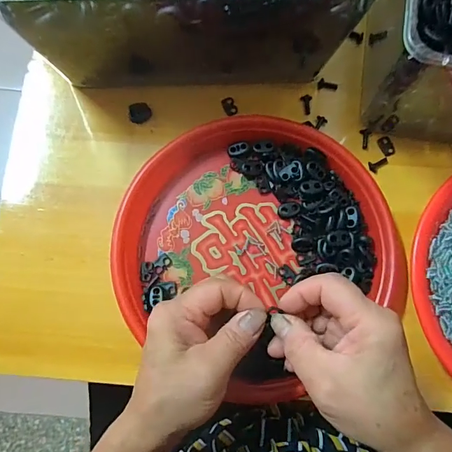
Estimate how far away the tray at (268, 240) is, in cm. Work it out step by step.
Edge pixels: (110, 259), (406, 261)
Actual size ≈ 26.1 cm
Apparent size = √((406 − 110)² + (261 − 259)²) = 296 px
Focal length ≈ 400 px
Distance from the camera = focal length × actual size ÷ apparent size = 400 × 26.1 ÷ 296 = 35.3 cm
